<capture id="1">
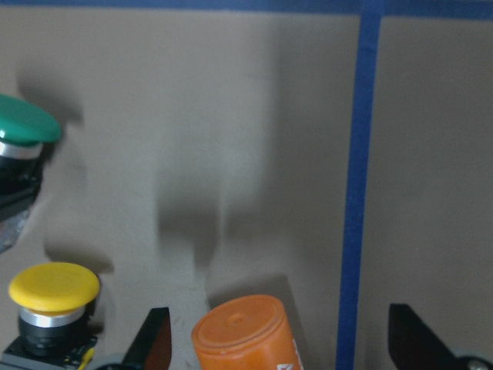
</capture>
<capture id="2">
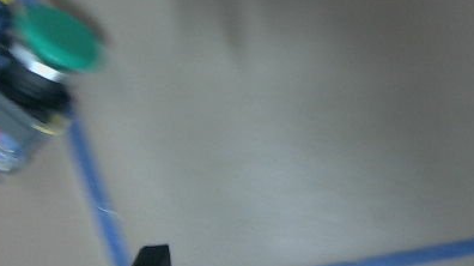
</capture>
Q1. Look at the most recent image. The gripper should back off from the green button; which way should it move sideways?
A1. Right.

